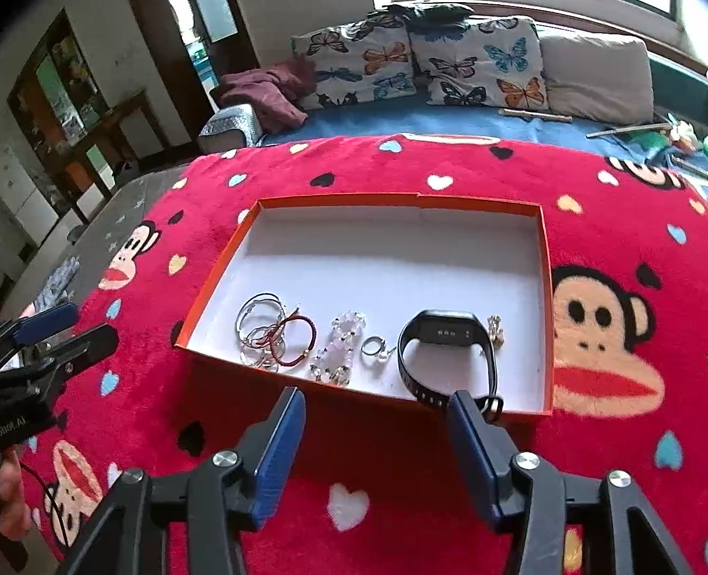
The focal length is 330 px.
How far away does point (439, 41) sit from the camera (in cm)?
114.7

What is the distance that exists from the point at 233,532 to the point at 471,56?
1.606 meters

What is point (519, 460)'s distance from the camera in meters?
0.069

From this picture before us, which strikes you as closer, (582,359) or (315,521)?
(315,521)

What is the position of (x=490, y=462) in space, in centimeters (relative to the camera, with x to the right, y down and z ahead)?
(3.5, 4.5, 7.1)

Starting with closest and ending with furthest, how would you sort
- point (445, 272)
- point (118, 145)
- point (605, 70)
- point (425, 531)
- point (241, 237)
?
point (425, 531), point (445, 272), point (241, 237), point (605, 70), point (118, 145)

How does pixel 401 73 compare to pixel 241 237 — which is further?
pixel 401 73

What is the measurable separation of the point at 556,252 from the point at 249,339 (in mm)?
288

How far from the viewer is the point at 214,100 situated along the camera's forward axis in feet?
4.349

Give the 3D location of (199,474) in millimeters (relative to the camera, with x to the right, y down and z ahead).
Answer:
(-40, 46, 66)

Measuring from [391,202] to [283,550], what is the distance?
1.010 feet

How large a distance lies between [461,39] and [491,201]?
1.370 meters

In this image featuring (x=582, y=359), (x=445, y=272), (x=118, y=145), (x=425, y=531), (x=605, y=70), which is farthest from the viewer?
(x=118, y=145)

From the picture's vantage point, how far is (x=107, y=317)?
0.351 metres

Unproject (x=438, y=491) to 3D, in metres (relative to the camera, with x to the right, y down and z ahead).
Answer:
(0.051, 0.127, 0.172)

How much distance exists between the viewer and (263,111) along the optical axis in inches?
48.29

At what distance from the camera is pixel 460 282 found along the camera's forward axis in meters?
0.261

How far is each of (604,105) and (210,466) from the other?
1686mm

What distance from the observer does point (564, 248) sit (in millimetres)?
262

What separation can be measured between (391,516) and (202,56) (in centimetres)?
344.8

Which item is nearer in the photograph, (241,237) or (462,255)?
(462,255)

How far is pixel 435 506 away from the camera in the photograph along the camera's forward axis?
0.547ft

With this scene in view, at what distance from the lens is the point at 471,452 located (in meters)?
0.081
